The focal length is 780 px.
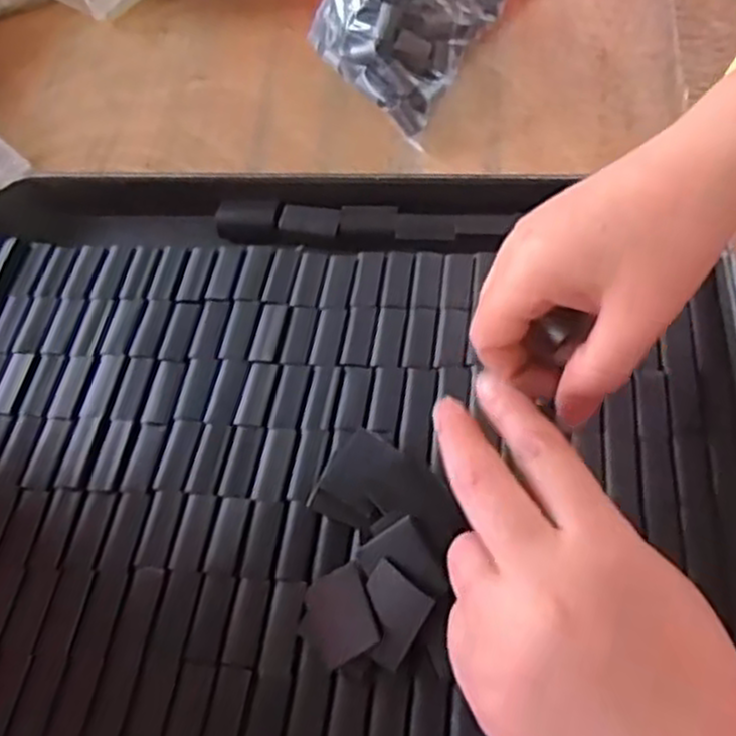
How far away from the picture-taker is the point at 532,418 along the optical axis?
10.46 inches

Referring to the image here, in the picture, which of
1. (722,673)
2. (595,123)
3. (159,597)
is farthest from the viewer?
(595,123)

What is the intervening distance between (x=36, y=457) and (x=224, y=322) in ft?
0.33

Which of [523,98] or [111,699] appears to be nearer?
[111,699]

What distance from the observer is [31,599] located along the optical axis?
1.170 ft

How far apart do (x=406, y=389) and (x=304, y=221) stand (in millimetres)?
115

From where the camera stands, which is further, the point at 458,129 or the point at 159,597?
the point at 458,129

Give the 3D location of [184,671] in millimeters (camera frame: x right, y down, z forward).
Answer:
(-67, 112, 328)

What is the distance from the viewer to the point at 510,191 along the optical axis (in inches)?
15.56

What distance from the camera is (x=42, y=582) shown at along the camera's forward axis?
358 mm

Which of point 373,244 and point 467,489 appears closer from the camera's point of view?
point 467,489

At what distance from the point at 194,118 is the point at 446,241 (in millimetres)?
190

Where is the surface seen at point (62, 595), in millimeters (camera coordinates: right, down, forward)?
(-122, 90, 354)

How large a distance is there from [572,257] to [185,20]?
0.38 meters

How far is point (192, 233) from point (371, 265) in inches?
4.13

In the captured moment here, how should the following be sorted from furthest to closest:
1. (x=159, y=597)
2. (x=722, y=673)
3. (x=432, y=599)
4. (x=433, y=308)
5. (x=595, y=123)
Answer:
(x=595, y=123) > (x=433, y=308) > (x=159, y=597) > (x=432, y=599) > (x=722, y=673)

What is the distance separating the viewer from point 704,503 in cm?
32.3

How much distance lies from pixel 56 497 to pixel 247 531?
0.09 m

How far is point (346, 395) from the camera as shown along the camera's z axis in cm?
36.5

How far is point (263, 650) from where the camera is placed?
0.33 m

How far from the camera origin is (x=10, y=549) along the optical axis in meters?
0.37

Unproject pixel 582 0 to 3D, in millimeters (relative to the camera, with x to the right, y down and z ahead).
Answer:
(143, -245, 473)

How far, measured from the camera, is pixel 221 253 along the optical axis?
412mm
